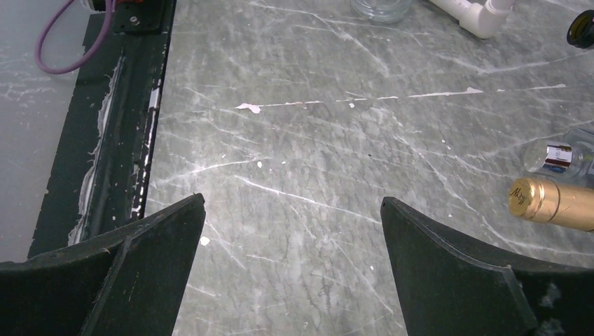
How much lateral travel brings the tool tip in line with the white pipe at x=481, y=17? 25 cm right
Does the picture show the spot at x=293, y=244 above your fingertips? No
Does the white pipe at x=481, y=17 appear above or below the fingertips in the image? Above
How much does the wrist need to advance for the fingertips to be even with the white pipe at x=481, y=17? Approximately 34 cm
